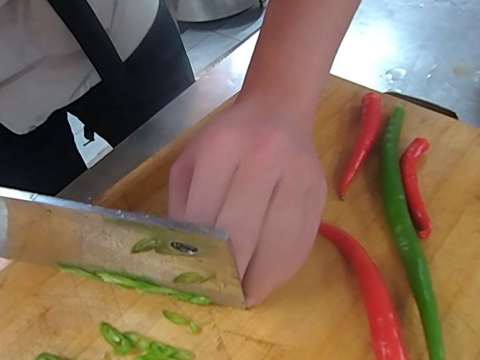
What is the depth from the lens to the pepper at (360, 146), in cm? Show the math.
Opposite edges: (372, 91), (342, 199)
Actual size across the view ~ 7.9 cm
Size in the image = sqrt((372 - 342)**2 + (199 - 91)**2) = 112 px
Focal length ~ 350 px
Depth = focal length * actual size / size in the image = 350 * 7.9 / 112 = 24.7 cm
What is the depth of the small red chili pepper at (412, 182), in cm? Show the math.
Opposite edges: (416, 137), (419, 238)
Actual size across the view ~ 6.3 cm
Size in the image = sqrt((419 - 416)**2 + (238 - 137)**2) = 101 px
Depth = focal length * actual size / size in the image = 350 * 6.3 / 101 = 21.8 cm
